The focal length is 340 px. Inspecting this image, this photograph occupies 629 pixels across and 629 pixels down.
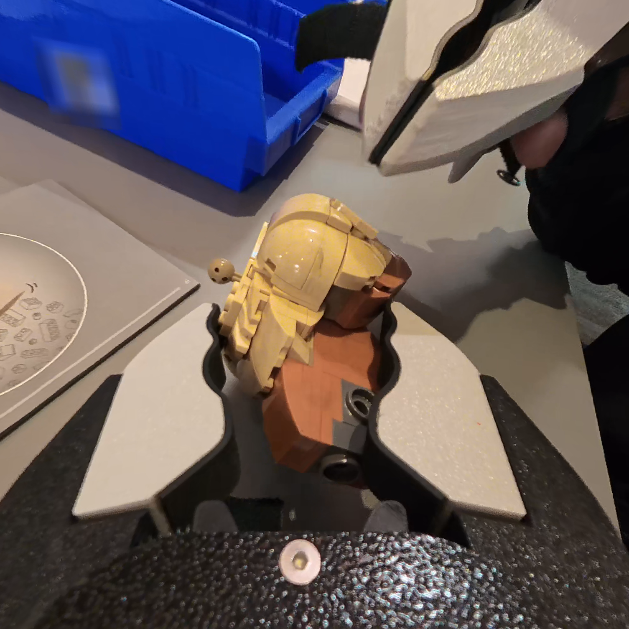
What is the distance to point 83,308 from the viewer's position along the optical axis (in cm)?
17.5

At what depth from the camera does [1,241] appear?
0.605 ft

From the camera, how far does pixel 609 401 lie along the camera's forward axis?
0.822 feet

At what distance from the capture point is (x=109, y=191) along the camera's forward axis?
0.773 ft

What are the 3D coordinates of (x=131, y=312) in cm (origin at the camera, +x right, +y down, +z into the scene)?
(-10.1, 0.0, 18.2)

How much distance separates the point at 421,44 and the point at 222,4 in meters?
0.371

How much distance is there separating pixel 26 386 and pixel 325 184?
273 mm

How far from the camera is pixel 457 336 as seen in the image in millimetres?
251

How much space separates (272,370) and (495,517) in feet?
0.203

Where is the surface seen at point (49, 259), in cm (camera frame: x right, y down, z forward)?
(-14.9, -3.0, 18.7)

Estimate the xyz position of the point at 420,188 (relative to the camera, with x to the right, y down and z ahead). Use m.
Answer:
(0.113, -0.133, 0.374)

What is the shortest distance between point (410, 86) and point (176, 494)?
0.114 meters

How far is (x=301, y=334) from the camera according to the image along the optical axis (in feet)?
0.343

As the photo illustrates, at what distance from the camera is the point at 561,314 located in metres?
0.308

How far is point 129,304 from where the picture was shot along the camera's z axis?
0.185m

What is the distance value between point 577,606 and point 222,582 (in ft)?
0.166

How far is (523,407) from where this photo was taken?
0.228 m

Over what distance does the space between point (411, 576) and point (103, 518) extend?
0.169 feet
